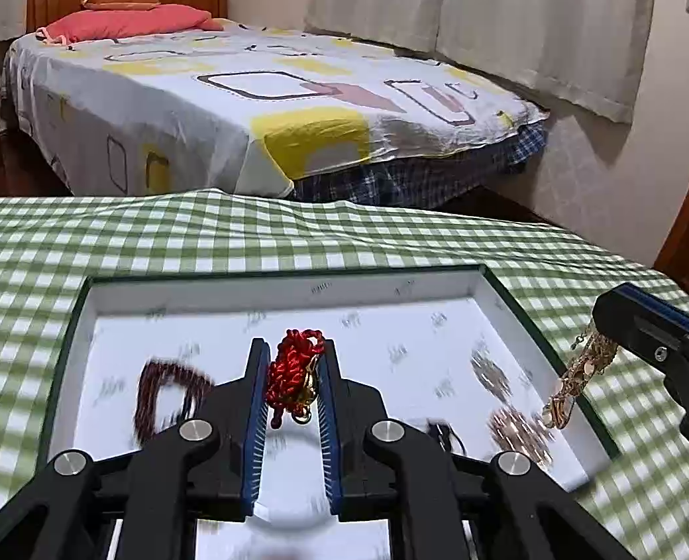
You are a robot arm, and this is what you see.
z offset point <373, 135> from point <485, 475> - 54.9 cm.
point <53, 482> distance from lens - 5.5 cm.
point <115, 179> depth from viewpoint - 73.6 cm.
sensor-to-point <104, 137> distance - 70.9 cm.
